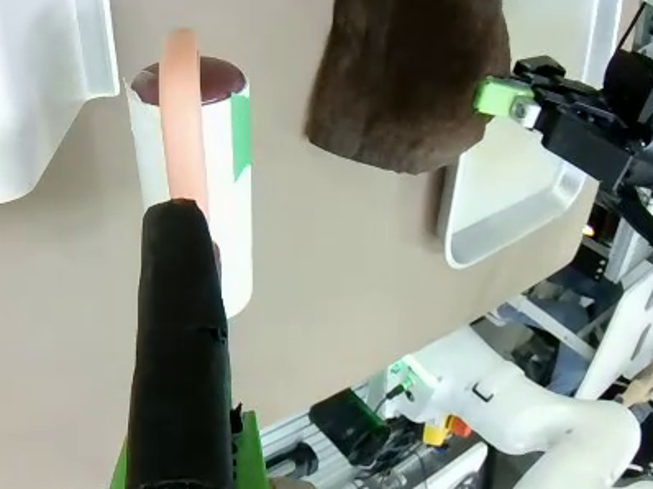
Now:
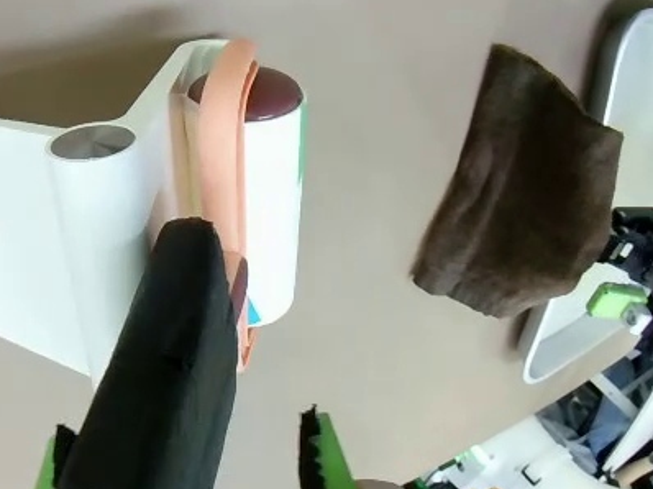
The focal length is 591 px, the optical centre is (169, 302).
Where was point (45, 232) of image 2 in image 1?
out of view
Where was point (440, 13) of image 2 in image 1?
out of view
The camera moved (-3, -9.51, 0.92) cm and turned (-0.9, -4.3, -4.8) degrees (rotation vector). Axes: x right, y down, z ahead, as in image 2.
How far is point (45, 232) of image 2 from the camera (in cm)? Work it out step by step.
Match in image 1: out of view, so can't triangulate
Depth by eye ≈ 19.3 cm
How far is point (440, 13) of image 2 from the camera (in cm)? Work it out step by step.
Match in image 1: out of view, so can't triangulate
Depth by eye ≈ 26.4 cm
